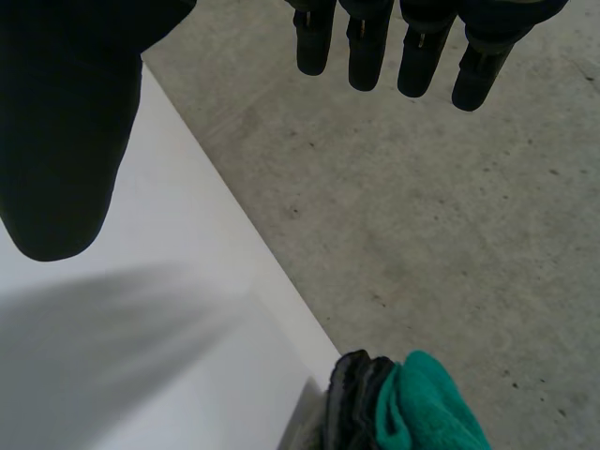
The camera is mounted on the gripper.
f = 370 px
**Question:** How much distance separates the camera from the point at <116, 236>? (Unit: inches) Just the number.
**Answer:** 11.7

**Question:** Need the farther of the point at <188, 220> and the point at <412, 123> from the camera.
**Answer:** point at <412, 123>

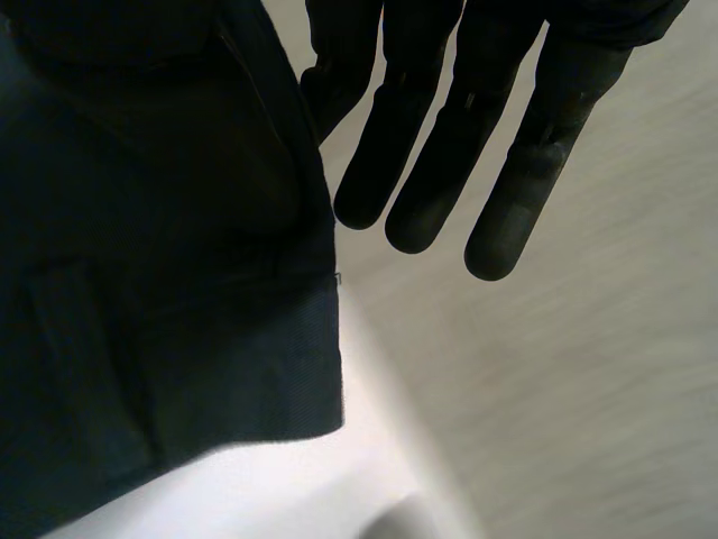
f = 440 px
**Question:** How much distance separates the camera from the point at <369, 339>? (Unit: inches) Just the number.
**Answer:** 25.2

